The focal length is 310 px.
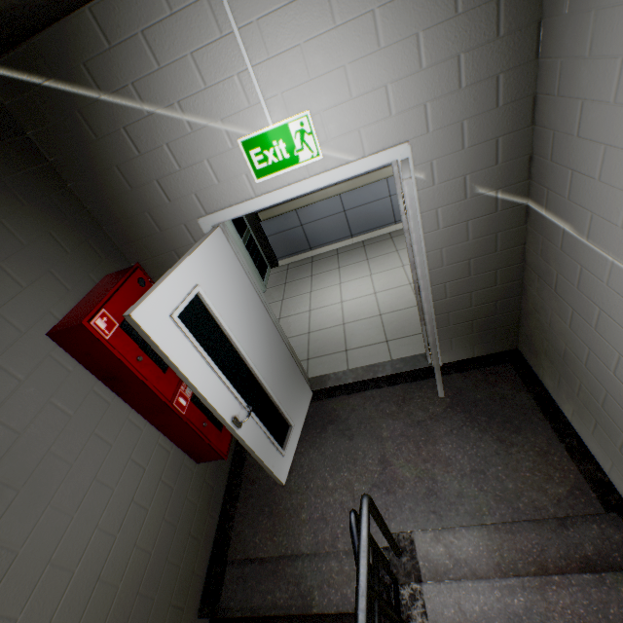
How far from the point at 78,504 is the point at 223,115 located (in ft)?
7.85

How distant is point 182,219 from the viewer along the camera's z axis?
232 centimetres

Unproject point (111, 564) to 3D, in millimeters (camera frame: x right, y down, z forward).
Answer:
(-1161, 1467, 1809)

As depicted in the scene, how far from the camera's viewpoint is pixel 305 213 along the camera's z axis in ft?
18.3

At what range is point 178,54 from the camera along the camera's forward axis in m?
1.73

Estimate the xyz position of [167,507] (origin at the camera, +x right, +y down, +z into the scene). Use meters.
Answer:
(-1.06, 1.44, 2.29)

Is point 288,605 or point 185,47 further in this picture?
point 288,605

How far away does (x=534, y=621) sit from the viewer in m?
1.51

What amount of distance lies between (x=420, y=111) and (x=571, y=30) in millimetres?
706

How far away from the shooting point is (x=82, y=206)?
2242 mm

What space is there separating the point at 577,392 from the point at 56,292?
352 cm

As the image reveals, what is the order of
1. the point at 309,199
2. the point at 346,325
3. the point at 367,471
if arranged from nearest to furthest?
the point at 367,471 → the point at 346,325 → the point at 309,199

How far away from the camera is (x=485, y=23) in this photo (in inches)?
64.0

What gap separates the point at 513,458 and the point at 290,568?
1.87 meters

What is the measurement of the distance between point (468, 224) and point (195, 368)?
85.3 inches

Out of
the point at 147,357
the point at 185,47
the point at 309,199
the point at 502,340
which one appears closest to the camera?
the point at 185,47

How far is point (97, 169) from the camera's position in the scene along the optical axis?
2111 millimetres

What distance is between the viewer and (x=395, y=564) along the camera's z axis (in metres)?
1.99

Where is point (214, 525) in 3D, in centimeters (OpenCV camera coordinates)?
(-84, 186, 271)

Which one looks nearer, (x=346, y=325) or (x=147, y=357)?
(x=147, y=357)

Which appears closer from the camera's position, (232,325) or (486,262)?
(232,325)

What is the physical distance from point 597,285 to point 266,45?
2.24 m

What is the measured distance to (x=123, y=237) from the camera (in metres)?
2.41
